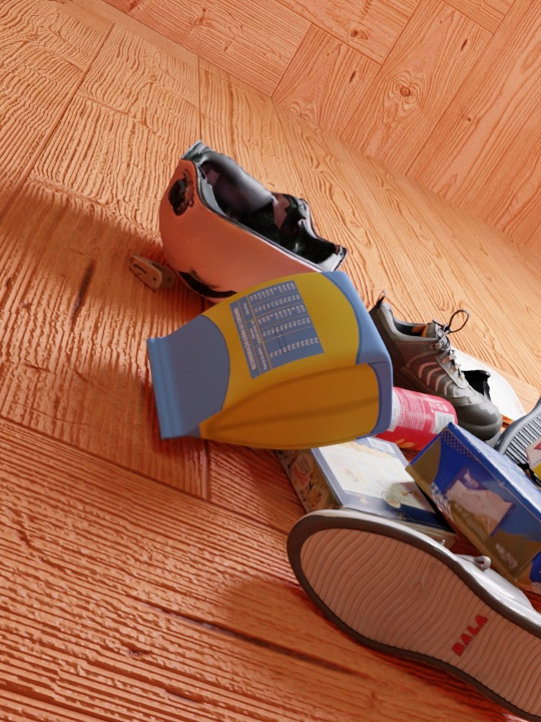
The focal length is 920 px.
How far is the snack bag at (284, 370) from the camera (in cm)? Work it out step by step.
Edges: (148, 359), (391, 361)
Physical size across the view ≈ 22.4 cm
Apparent size = sqrt((391 - 148)^2 + (361 - 359)^2) = 243 px
Depth = focal length * physical size / apparent size = 920 * 22.4 / 243 = 84.8 cm
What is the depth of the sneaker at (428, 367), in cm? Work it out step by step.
Edges: (380, 297), (492, 438)
Physical size across the view ≈ 22.7 cm
Apparent size = sqrt((492 - 380)^2 + (438 - 297)^2) = 180 px
Depth = focal length * physical size / apparent size = 920 * 22.7 / 180 = 116.0 cm
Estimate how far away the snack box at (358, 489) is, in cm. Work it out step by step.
Edges: (276, 452), (455, 540)
Physical size across the view ≈ 19.1 cm
Apparent size = sqrt((455 - 276)^2 + (540 - 452)^2) = 199 px
Depth = focal length * physical size / apparent size = 920 * 19.1 / 199 = 88.3 cm
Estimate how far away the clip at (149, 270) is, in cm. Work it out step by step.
Edges: (129, 261), (174, 282)
Physical size across the view ≈ 5.9 cm
Apparent size = sqrt((174 - 129)^2 + (282 - 261)^2) = 50 px
Depth = focal length * physical size / apparent size = 920 * 5.9 / 50 = 108.6 cm
